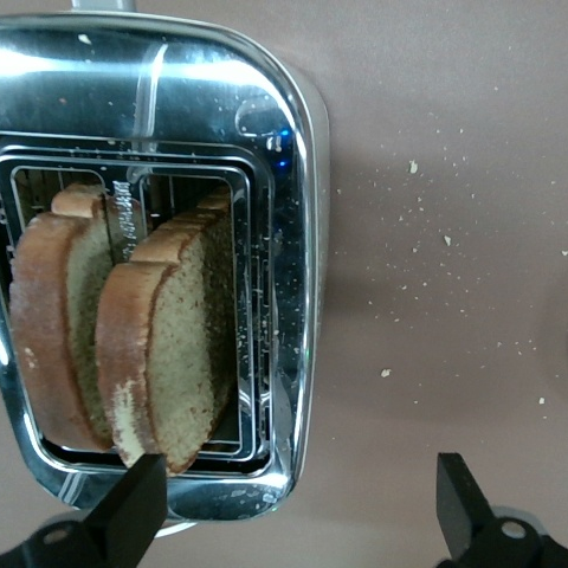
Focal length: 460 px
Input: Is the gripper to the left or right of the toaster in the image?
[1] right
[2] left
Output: [1] right
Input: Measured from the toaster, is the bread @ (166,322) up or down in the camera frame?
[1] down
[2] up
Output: [1] down
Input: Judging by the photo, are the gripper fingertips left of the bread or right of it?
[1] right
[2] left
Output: [1] right
